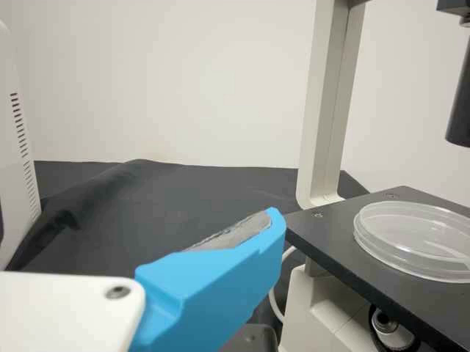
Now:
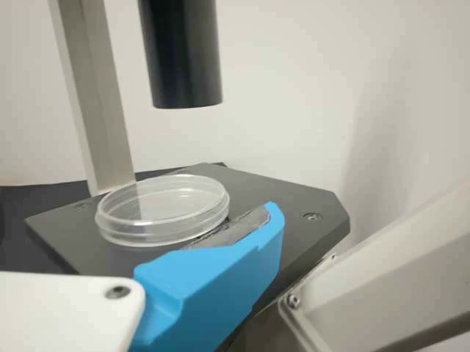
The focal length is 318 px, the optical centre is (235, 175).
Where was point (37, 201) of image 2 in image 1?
[181, 182]
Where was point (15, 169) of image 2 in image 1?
[161, 150]
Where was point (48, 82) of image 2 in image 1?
[203, 77]
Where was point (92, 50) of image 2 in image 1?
[341, 71]
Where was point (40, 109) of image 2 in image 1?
[191, 100]
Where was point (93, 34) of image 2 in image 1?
[346, 57]
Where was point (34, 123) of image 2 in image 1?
[184, 112]
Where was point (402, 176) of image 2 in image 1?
out of view
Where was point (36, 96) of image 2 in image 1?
[191, 88]
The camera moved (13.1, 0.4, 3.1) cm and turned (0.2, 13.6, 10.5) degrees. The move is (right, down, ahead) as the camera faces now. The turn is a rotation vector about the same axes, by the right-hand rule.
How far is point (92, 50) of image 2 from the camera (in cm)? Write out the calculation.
Same point in image 1: (341, 71)
Lens distortion: small
Without the rotation = (341, 71) rotated by (-0.2, -13.6, -10.5) degrees = (243, 66)
Shift in x = 243 - 92 = 151 px
Pixels from centre = 243 - 235 = 8 px
Depth = (focal length × move right - pixels from centre × move ahead) / shift = (318 × 13.1 - 8 × 3.1) / 151 = (4165.8 - 24.8) / 151 = 4141 / 151 = 27.4 cm
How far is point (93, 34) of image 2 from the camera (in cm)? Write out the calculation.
Same point in image 1: (346, 57)
Lens distortion: small
Without the rotation = (346, 57) rotated by (-0.2, -13.6, -10.5) degrees = (245, 53)
Shift in x = 245 - 93 = 152 px
Pixels from centre = 245 - 235 = 10 px
Depth = (focal length × move right - pixels from centre × move ahead) / shift = (318 × 13.1 - 10 × 3.1) / 152 = (4165.8 - 31) / 152 = 4134.8 / 152 = 27.2 cm
